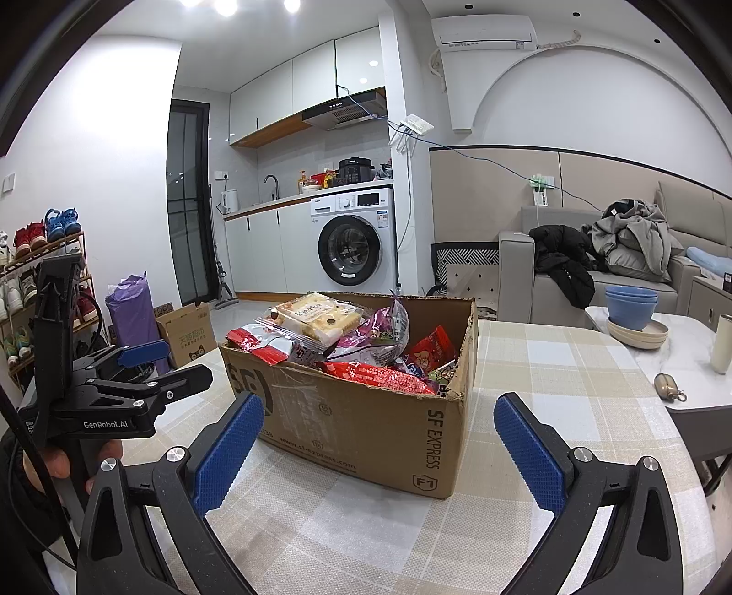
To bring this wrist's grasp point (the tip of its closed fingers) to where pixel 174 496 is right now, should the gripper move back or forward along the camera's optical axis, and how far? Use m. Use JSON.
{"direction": "back", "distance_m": 0.086}

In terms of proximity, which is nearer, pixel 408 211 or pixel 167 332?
pixel 167 332

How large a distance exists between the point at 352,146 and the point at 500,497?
2.674m

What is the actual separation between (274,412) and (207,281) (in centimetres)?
292.3

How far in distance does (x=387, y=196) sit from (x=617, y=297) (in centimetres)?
156.7

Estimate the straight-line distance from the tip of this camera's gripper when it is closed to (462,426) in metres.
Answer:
0.058

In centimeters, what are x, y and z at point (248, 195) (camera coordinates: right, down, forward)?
(-146.4, -136.5, 270.5)

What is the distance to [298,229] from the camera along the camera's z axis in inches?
85.74

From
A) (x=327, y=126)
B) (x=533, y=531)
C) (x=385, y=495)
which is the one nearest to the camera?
(x=533, y=531)

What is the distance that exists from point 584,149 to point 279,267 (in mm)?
2939

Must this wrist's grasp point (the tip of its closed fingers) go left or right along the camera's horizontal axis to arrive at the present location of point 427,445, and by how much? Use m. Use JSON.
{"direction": "right", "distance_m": 0.029}

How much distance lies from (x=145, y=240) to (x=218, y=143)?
165.0 centimetres

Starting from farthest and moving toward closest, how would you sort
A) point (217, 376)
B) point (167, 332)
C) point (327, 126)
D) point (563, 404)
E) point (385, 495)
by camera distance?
point (327, 126) → point (167, 332) → point (217, 376) → point (563, 404) → point (385, 495)

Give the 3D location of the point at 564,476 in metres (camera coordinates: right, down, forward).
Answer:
(0.050, 0.043, 0.054)

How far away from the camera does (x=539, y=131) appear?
5.627 feet

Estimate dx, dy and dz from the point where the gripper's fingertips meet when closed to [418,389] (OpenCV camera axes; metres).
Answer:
(0.023, 0.007, 0.034)

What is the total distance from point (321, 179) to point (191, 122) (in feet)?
5.456

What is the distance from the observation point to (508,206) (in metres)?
1.894

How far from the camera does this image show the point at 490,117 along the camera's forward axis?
1840 mm

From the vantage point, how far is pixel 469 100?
1832mm

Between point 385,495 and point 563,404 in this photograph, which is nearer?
point 385,495

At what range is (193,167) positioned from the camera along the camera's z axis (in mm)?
2090

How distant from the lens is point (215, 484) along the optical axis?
0.060 metres

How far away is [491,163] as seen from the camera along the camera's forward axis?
183.8cm

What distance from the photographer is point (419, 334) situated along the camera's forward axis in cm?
30.8

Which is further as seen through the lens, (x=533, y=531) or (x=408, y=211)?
(x=408, y=211)

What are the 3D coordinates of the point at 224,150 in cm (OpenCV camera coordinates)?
(-167.2, -181.0, 231.5)
